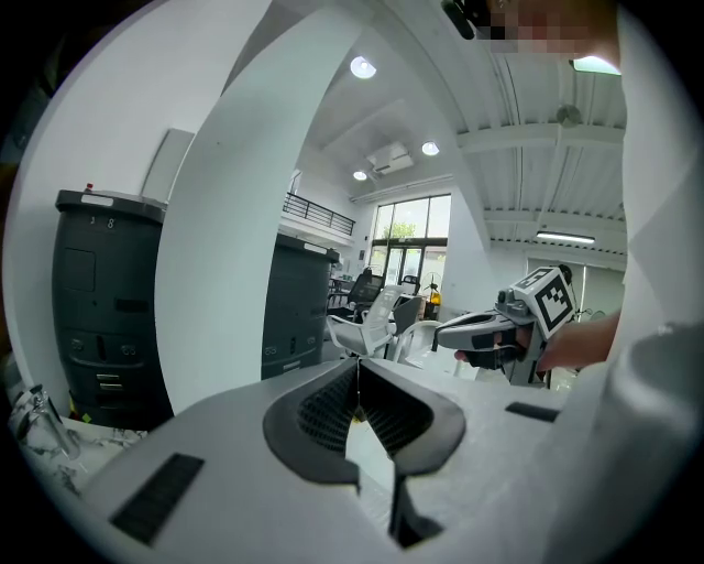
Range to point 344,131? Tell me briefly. Estimated at 3.91m.
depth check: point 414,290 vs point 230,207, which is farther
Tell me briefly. It's point 414,290.
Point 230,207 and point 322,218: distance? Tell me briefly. I'd say 6.78m.
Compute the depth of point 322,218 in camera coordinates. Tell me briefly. It's about 6.50m away.
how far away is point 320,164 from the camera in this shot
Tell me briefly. Depth: 5.60m.
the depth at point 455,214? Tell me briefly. Its depth is about 4.64m.
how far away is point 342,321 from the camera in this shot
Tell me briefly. Roughly 1.18m.
